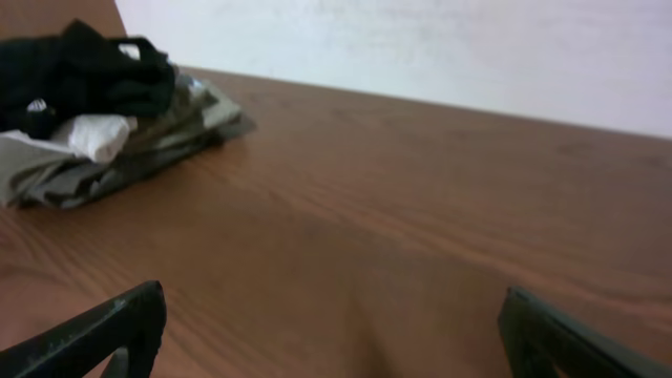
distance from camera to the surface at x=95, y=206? 39.3 centimeters
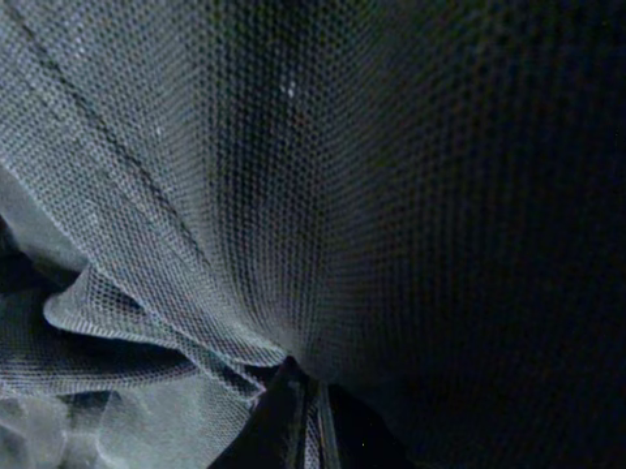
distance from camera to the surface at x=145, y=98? 8.0 centimeters
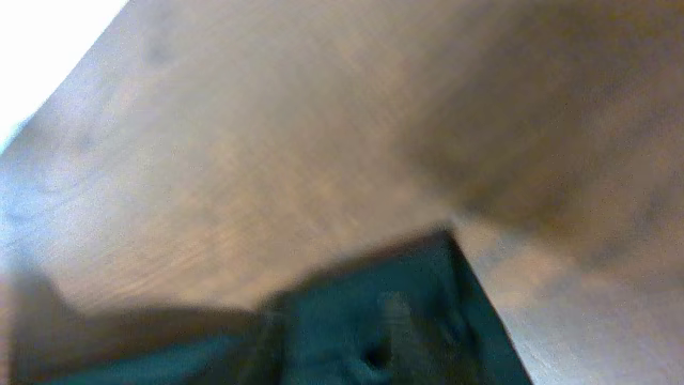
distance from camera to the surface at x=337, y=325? 17.9 centimeters
